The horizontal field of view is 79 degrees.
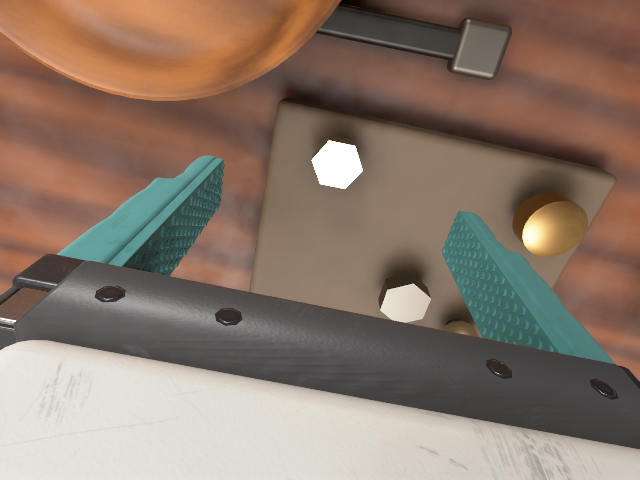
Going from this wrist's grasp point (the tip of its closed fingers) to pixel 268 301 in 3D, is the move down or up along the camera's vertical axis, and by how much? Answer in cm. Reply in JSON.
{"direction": "down", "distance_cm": 2.7}

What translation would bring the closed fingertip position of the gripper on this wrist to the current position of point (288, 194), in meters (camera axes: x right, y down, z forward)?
(-0.033, -0.020, 0.117)

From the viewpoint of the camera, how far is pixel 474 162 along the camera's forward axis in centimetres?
28.5

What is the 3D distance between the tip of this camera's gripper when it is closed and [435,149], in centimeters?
13.3

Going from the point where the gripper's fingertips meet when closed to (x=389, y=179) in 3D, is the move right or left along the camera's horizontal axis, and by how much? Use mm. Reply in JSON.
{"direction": "right", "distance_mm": 44}

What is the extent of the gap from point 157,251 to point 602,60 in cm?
32.1

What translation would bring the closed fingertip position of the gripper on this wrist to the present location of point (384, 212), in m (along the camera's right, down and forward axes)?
(0.042, -0.006, 0.121)

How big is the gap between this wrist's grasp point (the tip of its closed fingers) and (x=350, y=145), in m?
0.09

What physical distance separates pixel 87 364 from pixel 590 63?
13.59 inches

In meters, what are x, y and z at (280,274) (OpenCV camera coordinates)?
(-0.034, 0.030, 0.337)

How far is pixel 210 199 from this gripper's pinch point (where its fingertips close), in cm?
5.9

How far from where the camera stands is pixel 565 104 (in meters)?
0.29

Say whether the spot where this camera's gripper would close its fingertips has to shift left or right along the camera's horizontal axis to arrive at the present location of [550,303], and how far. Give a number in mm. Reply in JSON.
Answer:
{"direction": "right", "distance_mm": 63}

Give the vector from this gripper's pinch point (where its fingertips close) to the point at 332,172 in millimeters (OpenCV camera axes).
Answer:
(0, -31, 83)

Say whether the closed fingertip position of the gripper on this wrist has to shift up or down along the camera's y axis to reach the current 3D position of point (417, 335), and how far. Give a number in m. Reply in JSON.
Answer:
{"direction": "down", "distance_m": 0.034}

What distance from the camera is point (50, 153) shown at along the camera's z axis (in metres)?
0.32

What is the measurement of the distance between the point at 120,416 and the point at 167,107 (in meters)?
0.30

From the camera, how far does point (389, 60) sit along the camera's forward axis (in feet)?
0.91

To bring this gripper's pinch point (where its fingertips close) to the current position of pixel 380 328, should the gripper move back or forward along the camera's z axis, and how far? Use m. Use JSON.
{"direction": "back", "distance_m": 0.110}

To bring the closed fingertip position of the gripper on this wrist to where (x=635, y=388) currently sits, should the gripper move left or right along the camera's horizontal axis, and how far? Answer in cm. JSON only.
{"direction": "right", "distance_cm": 5.3}
